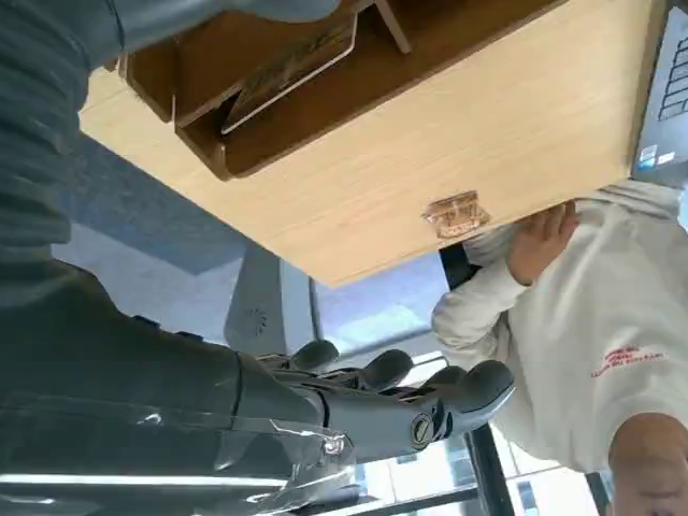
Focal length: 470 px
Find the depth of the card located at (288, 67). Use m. 0.18
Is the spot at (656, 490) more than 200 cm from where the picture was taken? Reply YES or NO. NO
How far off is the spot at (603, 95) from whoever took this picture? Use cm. 41
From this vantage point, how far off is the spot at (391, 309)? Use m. 3.19
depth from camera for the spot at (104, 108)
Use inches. 14
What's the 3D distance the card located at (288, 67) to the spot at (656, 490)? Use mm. 784
